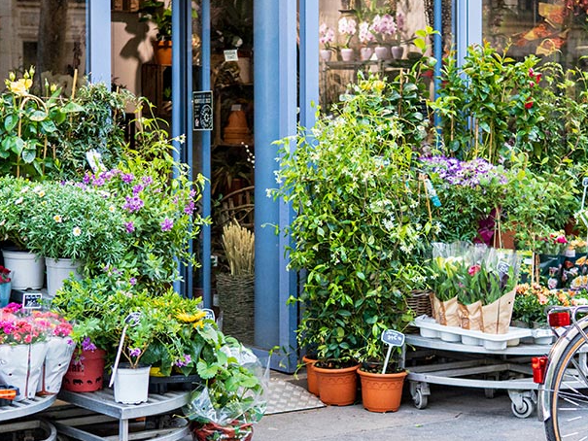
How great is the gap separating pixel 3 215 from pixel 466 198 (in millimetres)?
2752

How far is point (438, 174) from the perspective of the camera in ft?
23.6

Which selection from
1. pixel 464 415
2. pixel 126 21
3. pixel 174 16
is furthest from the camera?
pixel 126 21

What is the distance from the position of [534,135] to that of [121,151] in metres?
2.78

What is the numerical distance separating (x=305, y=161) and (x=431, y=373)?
141 centimetres

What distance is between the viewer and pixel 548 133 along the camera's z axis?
26.8ft

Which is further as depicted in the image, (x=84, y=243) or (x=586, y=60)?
(x=586, y=60)

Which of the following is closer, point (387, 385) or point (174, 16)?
point (387, 385)

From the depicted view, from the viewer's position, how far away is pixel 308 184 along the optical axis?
694 cm

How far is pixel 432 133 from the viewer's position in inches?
312

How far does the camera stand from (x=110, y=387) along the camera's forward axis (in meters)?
5.64

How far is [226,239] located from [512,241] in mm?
1858

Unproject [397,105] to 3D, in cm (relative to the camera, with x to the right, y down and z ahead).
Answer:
(66, -74, 789)

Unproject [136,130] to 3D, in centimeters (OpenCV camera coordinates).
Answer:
(-97, -55, 754)

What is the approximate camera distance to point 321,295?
23.0 ft

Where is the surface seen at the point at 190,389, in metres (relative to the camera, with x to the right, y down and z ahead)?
(-0.48, 0.78, 5.70)

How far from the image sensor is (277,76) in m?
7.45

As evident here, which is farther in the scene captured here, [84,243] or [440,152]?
[440,152]

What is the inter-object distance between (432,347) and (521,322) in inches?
22.5

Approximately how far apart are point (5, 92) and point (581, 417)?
340cm

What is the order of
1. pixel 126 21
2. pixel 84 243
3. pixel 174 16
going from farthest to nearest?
pixel 126 21 → pixel 174 16 → pixel 84 243

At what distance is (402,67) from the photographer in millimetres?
8028

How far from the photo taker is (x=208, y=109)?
26.4 feet
